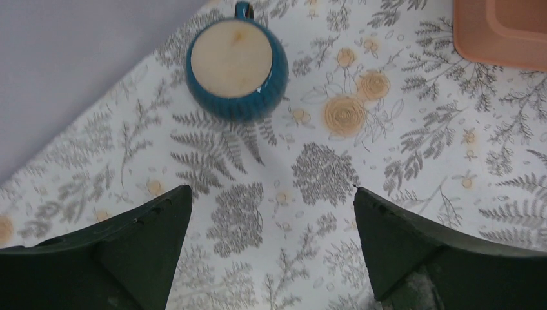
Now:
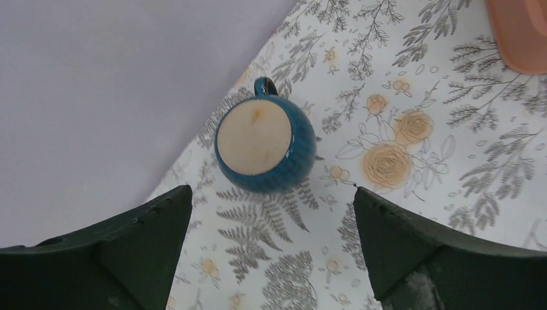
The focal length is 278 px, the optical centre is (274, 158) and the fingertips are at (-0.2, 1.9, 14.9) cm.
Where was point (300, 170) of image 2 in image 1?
[271, 104]
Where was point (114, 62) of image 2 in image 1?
out of view
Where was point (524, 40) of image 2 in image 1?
[475, 28]
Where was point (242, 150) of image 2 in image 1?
[218, 70]
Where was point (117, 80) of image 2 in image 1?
out of view
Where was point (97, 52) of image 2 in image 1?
out of view
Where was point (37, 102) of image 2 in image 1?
out of view
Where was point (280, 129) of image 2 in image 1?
[260, 57]
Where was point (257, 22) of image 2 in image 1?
out of view
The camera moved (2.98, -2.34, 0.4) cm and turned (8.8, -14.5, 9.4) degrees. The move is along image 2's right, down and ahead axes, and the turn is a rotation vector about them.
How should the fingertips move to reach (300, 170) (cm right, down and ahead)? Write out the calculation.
Same point in image 1: (271, 104)
Lens distortion: small
With the camera's turn undone = (271, 104) rotated by (-8.8, 14.5, -9.4) degrees = (336, 142)
Disparity in x = 336 - 300 = 36 px
Pixels from centre = 336 - 274 = 62 px
Depth = (focal length * move right - pixels from centre * move ahead) / disparity = (278 * 2.98 - 62 * 0.4) / 36 = (828.44 - 24.8) / 36 = 803.64 / 36 = 22.3 cm
Right of the camera = (x - centre x) * depth / focal length = (300 - 274) * 22.3 / 278 = 2.1 cm
Down from the camera = (y - centre y) * depth / focal length = (170 - 158) * 22.3 / 278 = 1.0 cm
Offset = (right, down, depth) - fingertips = (2.1, 1.0, 22.3) - (-0.2, 1.9, 14.9) = (2.3, -0.9, 7.4) cm
Would closing now pinch that exact spot? no
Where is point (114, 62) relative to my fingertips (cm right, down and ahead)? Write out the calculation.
Same point in image 1: out of view, so can't triangulate
Depth by eye ~ 21.8 cm
Right of the camera ~ -12.7 cm
Down from the camera ~ -7.6 cm
Offset = (right, down, depth) - fingertips = (-12.7, -7.6, 21.8) - (-0.2, 1.9, 14.9) = (-12.5, -9.5, 6.9) cm
Would closing now pinch that exact spot? no
